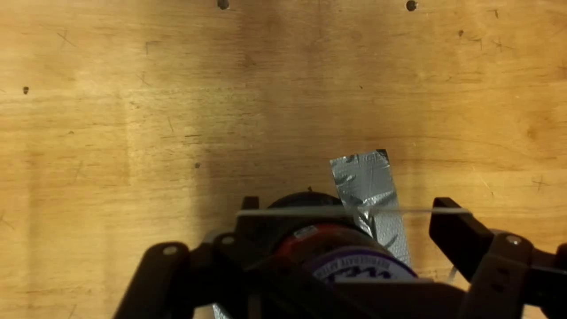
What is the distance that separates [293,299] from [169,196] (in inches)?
7.85

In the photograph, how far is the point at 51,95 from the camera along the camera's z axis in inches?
9.94

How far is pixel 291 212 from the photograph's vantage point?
0.834 ft

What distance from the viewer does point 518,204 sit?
28.1 cm

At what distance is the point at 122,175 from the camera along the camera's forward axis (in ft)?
0.834

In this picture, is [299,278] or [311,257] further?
[311,257]

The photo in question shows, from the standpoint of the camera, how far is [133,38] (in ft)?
0.850

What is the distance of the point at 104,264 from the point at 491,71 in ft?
1.169

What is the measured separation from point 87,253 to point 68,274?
0.79 inches

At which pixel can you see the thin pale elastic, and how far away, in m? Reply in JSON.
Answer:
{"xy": [297, 212], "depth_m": 0.254}

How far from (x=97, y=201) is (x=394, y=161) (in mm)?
240

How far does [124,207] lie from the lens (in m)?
0.253

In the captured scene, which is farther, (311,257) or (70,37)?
(70,37)

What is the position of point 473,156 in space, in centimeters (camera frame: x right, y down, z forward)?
(16.2, -0.4, 27.9)

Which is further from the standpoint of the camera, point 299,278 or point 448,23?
point 448,23

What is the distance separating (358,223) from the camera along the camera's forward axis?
26.6 centimetres

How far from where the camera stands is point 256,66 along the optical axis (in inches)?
10.47

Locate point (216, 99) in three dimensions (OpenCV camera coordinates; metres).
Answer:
(-0.055, -0.050, 0.262)
